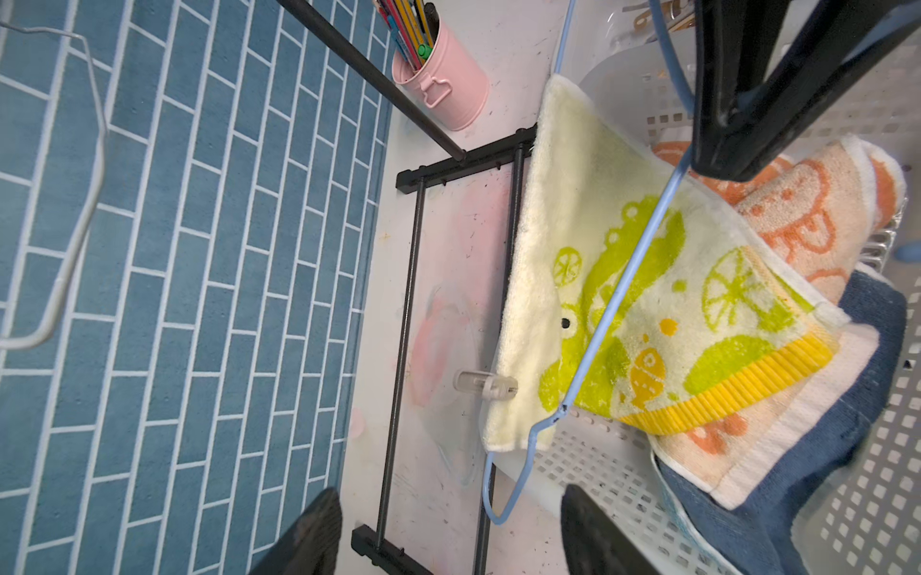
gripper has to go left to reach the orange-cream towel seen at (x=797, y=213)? No
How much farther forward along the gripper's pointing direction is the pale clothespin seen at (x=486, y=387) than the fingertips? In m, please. Around 0.129 m
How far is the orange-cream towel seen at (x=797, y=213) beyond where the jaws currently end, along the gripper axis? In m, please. Around 0.144 m
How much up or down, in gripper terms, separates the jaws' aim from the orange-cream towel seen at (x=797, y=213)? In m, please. Up by 0.046 m
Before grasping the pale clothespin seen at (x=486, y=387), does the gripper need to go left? No
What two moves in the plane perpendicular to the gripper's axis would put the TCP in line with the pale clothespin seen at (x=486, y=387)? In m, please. Right by 0.027 m, down by 0.072 m
